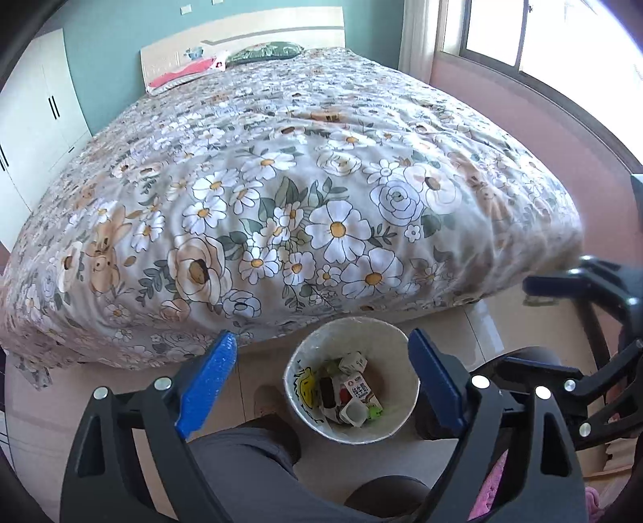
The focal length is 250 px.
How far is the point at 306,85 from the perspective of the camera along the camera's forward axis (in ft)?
2.201

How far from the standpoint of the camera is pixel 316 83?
68.5 cm

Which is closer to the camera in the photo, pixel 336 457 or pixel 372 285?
pixel 372 285

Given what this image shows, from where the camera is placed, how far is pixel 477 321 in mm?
750

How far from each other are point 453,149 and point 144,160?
26.02 inches

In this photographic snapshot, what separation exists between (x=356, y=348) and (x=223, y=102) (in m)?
0.840

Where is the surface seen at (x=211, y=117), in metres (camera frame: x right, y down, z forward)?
(-0.310, -0.412, 0.532)

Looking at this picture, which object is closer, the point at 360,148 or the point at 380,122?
the point at 360,148

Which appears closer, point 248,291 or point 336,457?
point 248,291

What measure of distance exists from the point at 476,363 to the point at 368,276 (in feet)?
2.150

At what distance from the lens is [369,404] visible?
1.748ft

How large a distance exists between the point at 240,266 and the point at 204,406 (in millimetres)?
220

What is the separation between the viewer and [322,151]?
352 millimetres

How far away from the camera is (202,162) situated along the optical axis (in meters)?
0.364

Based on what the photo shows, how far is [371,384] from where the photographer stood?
582 millimetres

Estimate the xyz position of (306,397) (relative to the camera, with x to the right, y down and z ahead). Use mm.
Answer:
(-40, 296, 503)

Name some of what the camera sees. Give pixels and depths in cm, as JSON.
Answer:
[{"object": "bin", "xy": [351, 386], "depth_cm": 55.4}]

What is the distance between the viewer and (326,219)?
287 millimetres
